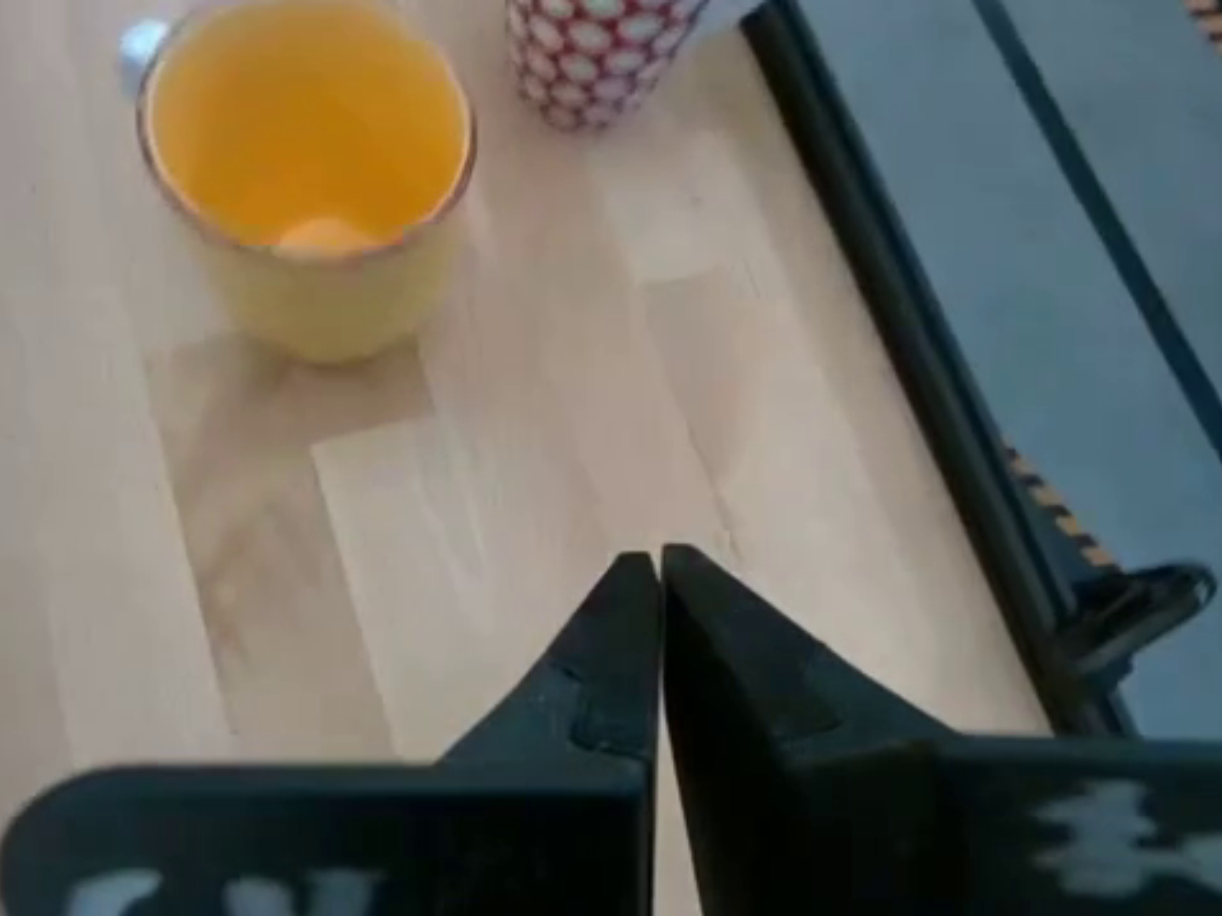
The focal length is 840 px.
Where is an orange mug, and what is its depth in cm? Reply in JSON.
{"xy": [302, 103], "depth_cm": 25.5}
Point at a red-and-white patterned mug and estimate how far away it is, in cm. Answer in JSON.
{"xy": [593, 47], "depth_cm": 30.1}
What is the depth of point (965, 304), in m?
1.415
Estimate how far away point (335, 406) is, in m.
0.299
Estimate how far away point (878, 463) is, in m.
0.339
